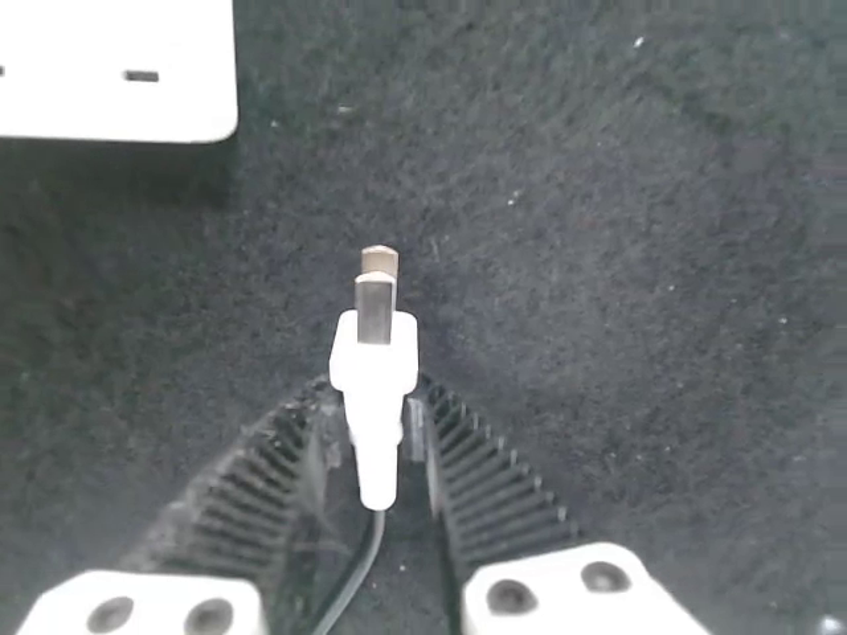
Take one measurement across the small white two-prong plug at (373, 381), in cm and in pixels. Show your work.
Actual size ≈ 5.2 cm
Edges: (373, 246), (373, 509)
Apparent size = 509 − 246 = 263 px
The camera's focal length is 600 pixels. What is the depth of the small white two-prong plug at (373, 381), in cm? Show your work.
Distance from the camera = focal length × actual size ÷ apparent size = 600 × 5.2 ÷ 263 = 11.9 cm
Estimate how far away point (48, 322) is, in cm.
11.5
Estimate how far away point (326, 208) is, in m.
0.11
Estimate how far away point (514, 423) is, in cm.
12.8
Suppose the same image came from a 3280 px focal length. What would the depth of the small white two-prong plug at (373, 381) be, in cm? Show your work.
Distance from the camera = focal length × actual size ÷ apparent size = 3280 × 5.2 ÷ 263 = 64.9 cm
